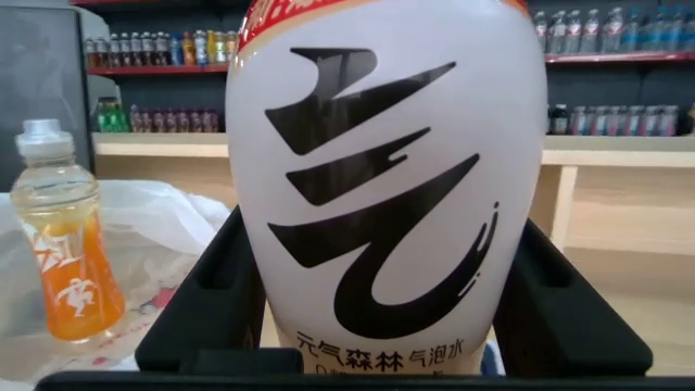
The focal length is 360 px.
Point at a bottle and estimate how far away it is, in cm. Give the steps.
Location: (54, 196)
Edges: (34, 119), (96, 340)
Size in pixels = √((96 - 34)² + (340 - 119)²) = 230 px
Real size ≈ 22.6 cm
Distance = focal length × real size / size in pixels = 360 × 22.6 / 230 = 35.4 cm
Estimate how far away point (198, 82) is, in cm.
202.6
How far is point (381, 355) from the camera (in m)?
0.079
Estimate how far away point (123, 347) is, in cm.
37.1
